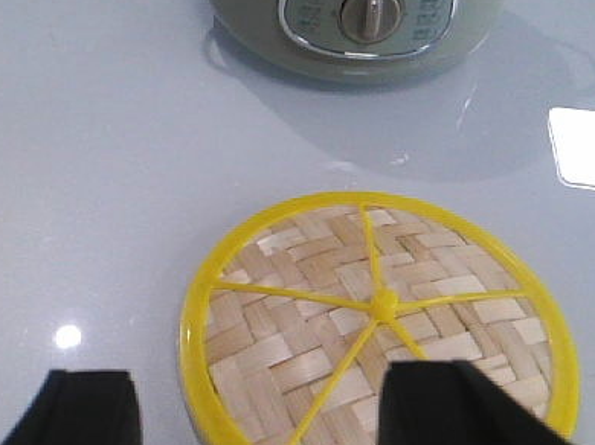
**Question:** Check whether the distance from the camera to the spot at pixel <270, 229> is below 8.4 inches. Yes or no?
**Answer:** No

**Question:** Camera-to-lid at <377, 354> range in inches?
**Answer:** 15.6 inches

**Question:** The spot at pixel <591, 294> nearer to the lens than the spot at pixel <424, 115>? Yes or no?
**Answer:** Yes

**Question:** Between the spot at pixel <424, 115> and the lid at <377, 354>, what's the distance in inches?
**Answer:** 9.4 inches

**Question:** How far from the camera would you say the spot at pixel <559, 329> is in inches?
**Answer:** 17.3 inches

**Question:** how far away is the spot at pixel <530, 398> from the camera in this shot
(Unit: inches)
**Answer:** 15.9 inches

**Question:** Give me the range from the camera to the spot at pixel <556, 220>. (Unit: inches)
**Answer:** 20.4 inches

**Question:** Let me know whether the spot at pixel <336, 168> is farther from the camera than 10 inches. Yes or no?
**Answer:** Yes

